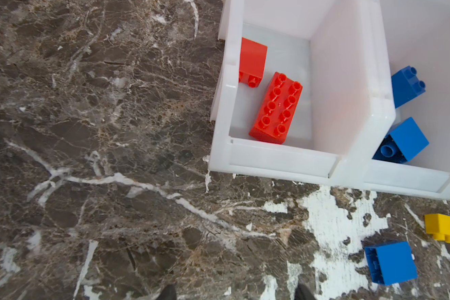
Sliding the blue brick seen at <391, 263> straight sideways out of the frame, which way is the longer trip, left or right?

Left

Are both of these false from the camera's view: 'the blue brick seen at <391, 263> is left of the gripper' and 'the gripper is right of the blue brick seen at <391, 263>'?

Yes

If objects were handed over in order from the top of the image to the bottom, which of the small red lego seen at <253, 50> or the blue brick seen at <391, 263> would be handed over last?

The blue brick

